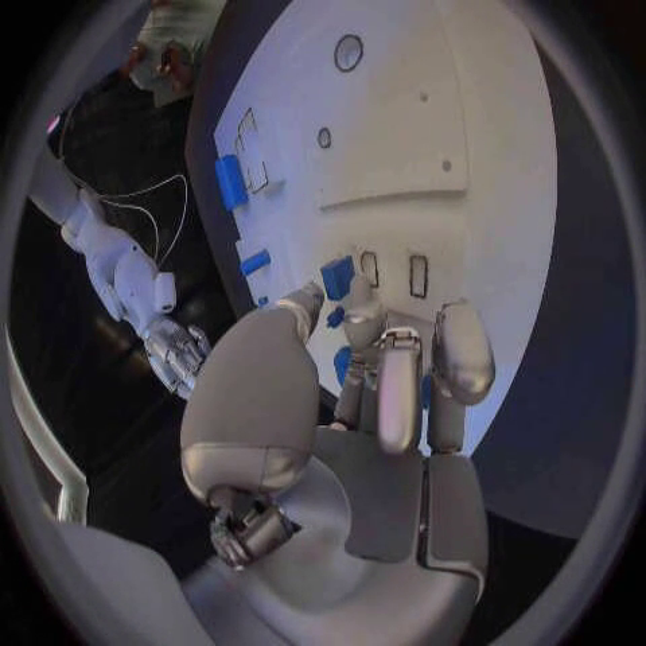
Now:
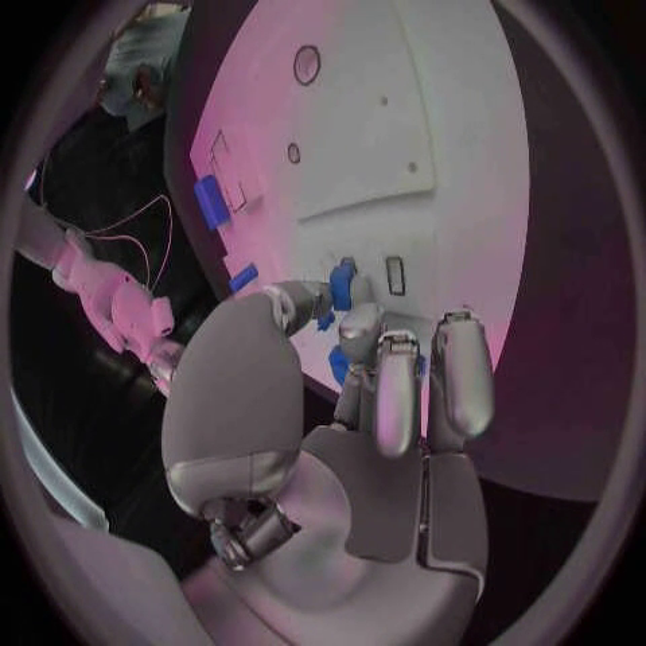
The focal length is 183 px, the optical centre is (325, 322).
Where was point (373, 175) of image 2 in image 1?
[406, 169]
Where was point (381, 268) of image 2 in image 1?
[405, 267]
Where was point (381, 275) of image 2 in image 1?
[404, 274]
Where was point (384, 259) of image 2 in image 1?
[408, 257]
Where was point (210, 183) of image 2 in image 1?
[232, 162]
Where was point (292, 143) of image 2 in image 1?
[324, 128]
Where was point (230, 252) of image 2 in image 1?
[244, 236]
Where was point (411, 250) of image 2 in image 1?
[437, 252]
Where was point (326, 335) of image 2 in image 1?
[335, 333]
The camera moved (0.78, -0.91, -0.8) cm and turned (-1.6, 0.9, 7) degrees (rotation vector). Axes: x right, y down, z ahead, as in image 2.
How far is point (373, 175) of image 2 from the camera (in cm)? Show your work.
Same point in image 1: (406, 169)
Lens distortion: too large to triangulate
Estimated depth ~ 9.1 cm
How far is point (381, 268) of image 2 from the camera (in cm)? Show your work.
Same point in image 1: (405, 267)
Lens distortion: too large to triangulate
Estimated depth ~ 12.3 cm
